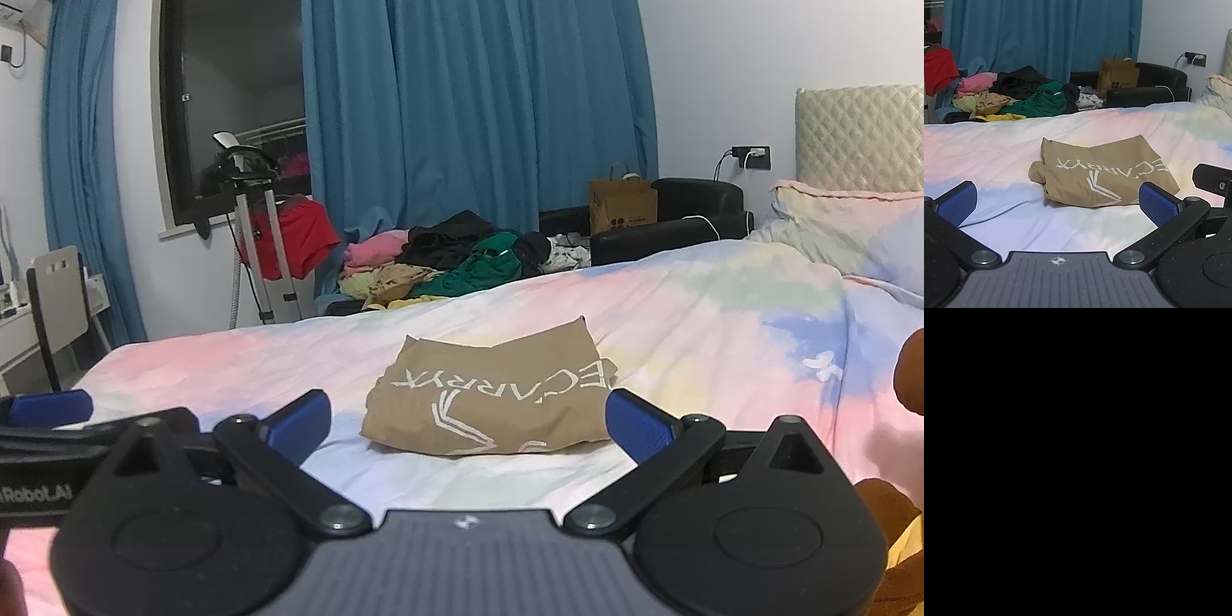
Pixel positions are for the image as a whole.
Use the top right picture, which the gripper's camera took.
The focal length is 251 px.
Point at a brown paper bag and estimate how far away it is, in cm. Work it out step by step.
Pixel: (1117, 77)
Endpoints: (1098, 78), (1138, 78)
Apparent size = 1138 - 1098 = 40 px
Real size: about 30.7 cm
Distance = focal length * real size / apparent size = 251 * 30.7 / 40 = 192.6 cm
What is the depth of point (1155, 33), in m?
1.84
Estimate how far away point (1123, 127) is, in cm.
79.4
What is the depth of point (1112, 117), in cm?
85.7
